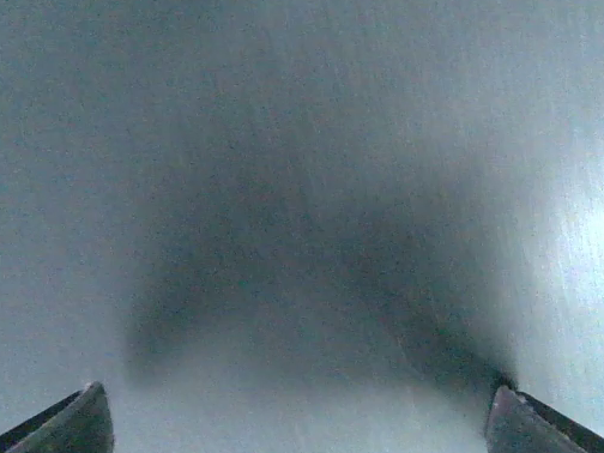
estimated 3D distance, the point at 139,25 to the point at 149,113: 14 mm
the point at 103,402 distance to camera: 98 mm
the point at 12,247 camera depth: 94 mm
viewer distance to the point at 496,224: 82 mm
distance camera to the point at 119,14: 78 mm
est. distance the point at 496,224 to the point at 271,279: 42 mm
estimated depth of the point at 149,113: 83 mm
